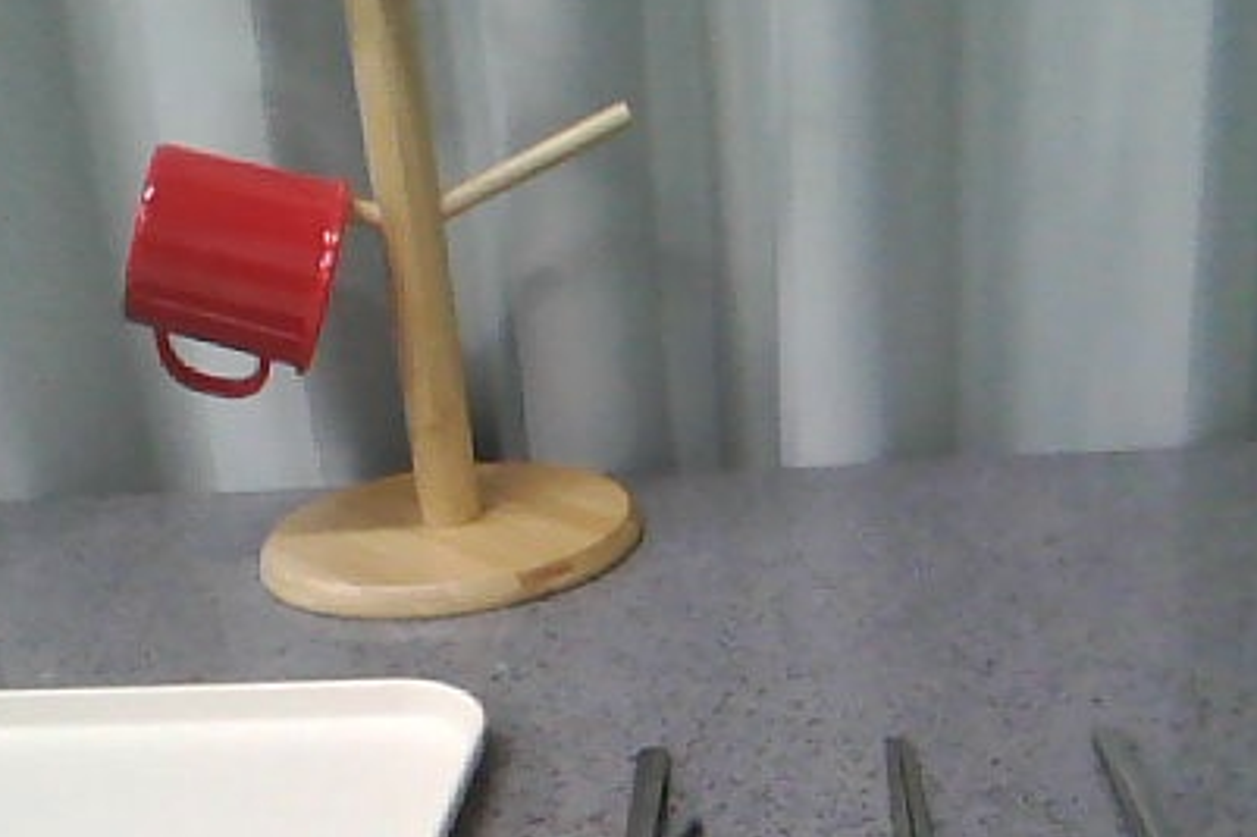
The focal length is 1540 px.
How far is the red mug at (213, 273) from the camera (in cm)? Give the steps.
True size ≈ 6.8 cm
Endpoints: (130, 255), (328, 299)
Size in the image = sqrt((328 - 130)^2 + (299 - 255)^2) = 203 px
Depth = focal length * true size / size in the image = 1540 * 6.8 / 203 = 51.6 cm
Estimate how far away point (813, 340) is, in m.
0.667
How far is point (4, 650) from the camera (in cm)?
55.3
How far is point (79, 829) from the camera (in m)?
0.430
